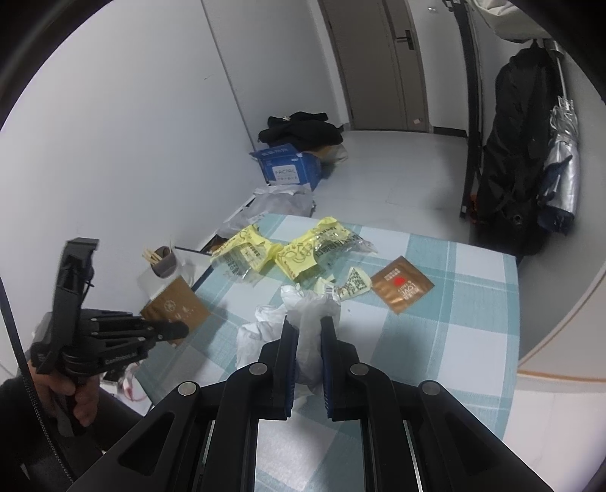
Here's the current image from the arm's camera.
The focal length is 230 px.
From the viewpoint of this photo, the brown sachet seen at 401,287 is 25.8 cm away.
From the viewpoint of this photo, the crumpled white tissue seen at 310,302 is 13.5 cm away.
From the viewpoint of this photo, point 345,65 is 168.0 cm away.
